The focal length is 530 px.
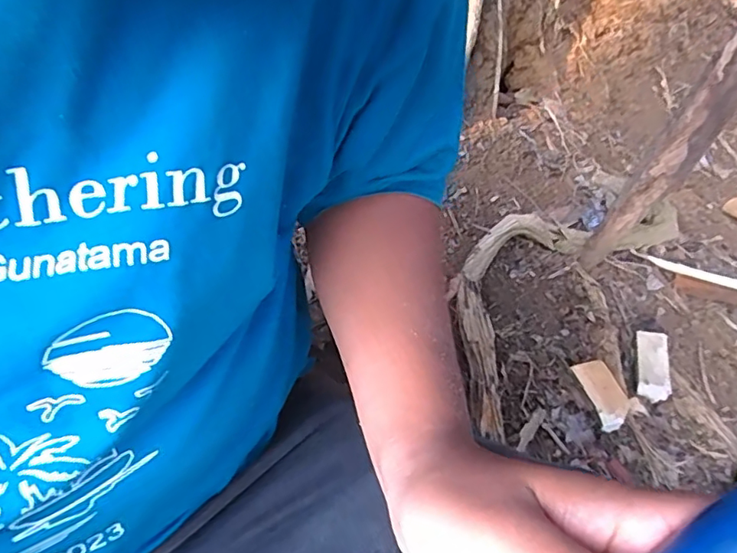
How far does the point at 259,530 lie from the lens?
0.298 meters

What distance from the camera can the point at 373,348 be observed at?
26.6 cm

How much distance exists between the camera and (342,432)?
0.338 meters

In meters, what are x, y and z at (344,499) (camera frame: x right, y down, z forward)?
(-0.014, 0.126, 0.299)

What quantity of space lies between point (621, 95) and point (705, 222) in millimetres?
359

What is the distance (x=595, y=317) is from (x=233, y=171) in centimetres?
70.1

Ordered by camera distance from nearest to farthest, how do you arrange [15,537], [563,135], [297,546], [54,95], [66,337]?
1. [54,95]
2. [66,337]
3. [15,537]
4. [297,546]
5. [563,135]

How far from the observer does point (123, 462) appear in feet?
0.717

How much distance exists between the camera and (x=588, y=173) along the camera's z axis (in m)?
0.947

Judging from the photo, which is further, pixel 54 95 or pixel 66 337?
pixel 66 337

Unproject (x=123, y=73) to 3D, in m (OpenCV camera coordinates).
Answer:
(-0.076, -0.062, 0.162)

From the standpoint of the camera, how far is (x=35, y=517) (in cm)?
20.3

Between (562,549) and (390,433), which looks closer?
(562,549)

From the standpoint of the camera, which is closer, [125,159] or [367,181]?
[125,159]

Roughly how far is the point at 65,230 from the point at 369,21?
14.5cm

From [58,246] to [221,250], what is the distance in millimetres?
53

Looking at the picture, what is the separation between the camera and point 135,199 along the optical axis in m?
0.174

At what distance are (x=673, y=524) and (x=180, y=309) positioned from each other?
17.8cm

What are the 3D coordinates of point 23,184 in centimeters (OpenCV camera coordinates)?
(-10.9, -2.9, 16.5)

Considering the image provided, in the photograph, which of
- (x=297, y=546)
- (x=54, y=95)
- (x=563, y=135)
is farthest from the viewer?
(x=563, y=135)

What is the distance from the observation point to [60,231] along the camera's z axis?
17.4 cm

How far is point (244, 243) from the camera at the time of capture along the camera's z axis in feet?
0.678

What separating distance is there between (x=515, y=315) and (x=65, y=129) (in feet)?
2.249
